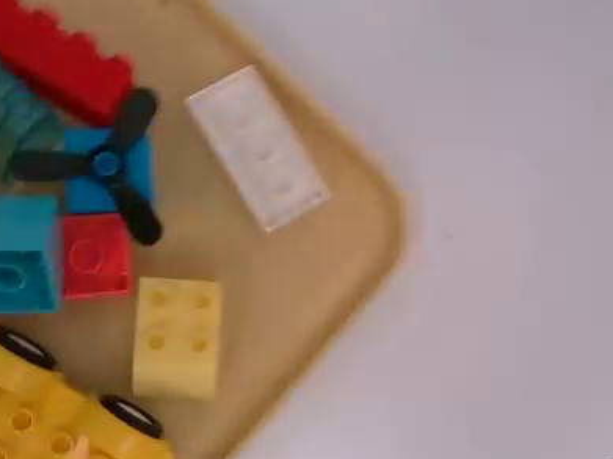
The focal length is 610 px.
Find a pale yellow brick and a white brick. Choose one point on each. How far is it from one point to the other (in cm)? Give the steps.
Pale yellow brick: at (177, 339), depth ≈ 23.5 cm
White brick: at (259, 151), depth ≈ 25.3 cm
Difference in the image plane ≈ 8.2 cm
Depth difference = 25.3 - 23.5 = 1.8 cm
Straight-line distance = √(difference in the image plane² + depth difference²) = √(8.2² + 1.8²) = 8.4 cm
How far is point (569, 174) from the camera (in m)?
0.296
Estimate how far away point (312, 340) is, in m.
0.264
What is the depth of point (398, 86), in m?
0.281
